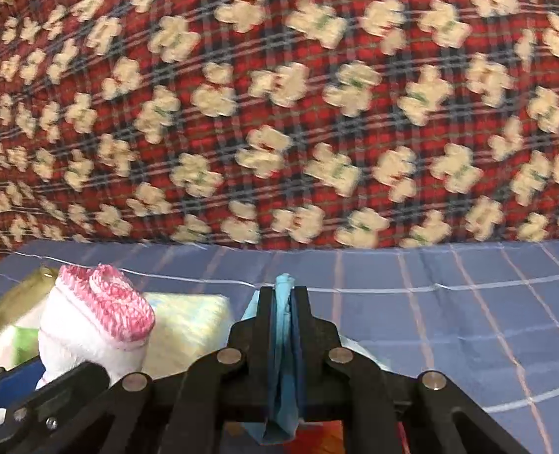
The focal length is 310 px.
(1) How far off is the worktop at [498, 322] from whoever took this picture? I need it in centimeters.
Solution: 25.5 centimeters
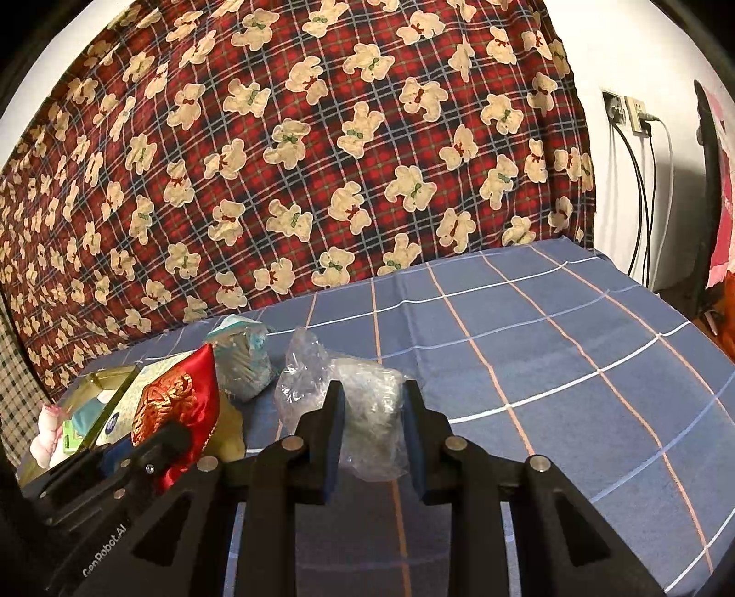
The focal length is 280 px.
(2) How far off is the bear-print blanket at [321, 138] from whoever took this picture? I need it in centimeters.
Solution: 33.4 centimeters
